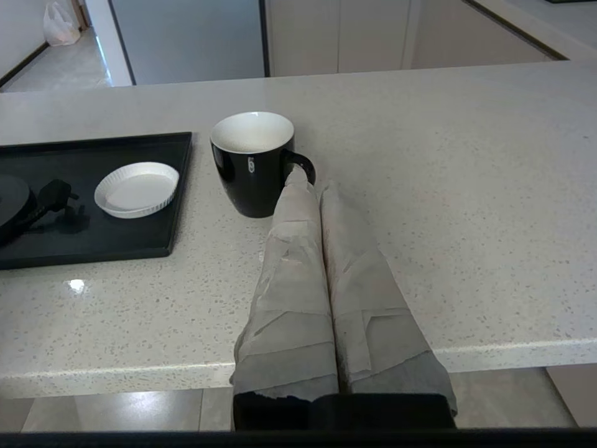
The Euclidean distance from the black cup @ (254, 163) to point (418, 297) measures 18.6 cm.
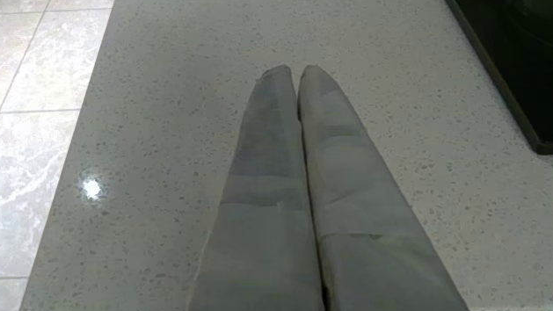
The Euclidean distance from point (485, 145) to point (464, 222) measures 8.2 cm.
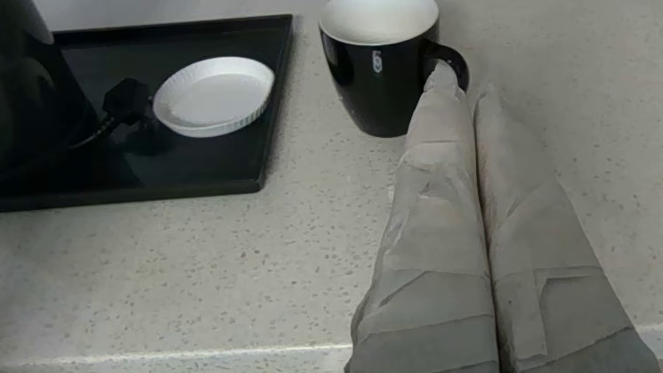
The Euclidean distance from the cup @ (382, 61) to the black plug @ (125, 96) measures 22.4 cm.
